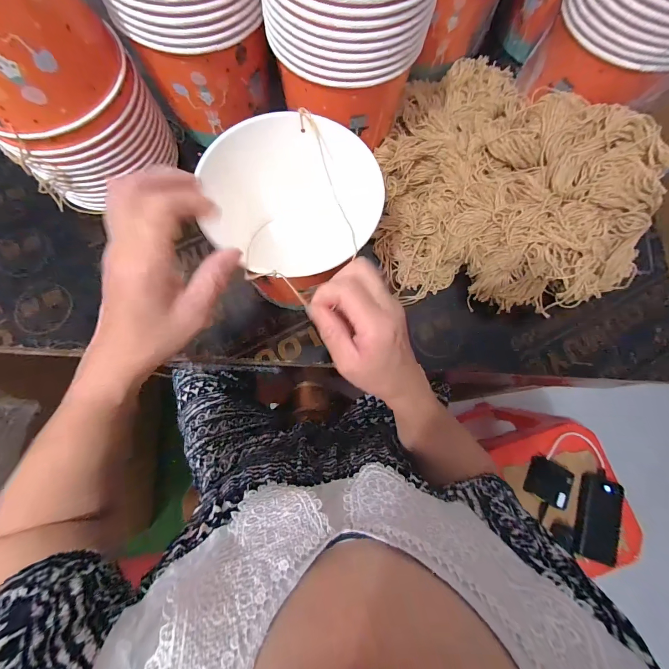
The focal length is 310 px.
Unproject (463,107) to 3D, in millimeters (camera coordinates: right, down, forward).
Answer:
(187, -329, 454)

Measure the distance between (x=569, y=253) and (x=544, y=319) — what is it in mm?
96

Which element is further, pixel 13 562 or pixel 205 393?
pixel 205 393

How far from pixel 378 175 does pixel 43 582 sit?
15.42 inches

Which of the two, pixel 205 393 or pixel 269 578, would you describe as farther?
pixel 205 393

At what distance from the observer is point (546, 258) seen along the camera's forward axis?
12.87 inches

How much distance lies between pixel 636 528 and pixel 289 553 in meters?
0.858

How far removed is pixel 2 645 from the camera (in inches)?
6.86

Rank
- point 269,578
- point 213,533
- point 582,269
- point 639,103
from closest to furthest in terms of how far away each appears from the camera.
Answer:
1. point 269,578
2. point 213,533
3. point 582,269
4. point 639,103

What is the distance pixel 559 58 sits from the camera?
0.372 m

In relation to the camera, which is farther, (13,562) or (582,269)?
(582,269)

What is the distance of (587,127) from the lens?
1.111ft

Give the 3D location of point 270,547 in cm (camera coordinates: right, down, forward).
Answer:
(-4.5, 14.8, 21.9)

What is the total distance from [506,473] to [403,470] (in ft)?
1.647

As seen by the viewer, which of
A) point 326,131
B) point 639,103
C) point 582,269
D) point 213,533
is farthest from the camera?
point 639,103

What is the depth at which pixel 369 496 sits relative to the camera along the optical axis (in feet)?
0.884

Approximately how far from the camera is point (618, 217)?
32.7cm

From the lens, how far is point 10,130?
0.967 feet

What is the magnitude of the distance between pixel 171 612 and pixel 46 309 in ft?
1.244

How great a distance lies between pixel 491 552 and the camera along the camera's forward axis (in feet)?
0.763

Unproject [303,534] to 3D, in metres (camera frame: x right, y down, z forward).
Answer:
(-0.022, 0.145, 0.227)

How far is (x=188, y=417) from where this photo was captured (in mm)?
606

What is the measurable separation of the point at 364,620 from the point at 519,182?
427mm
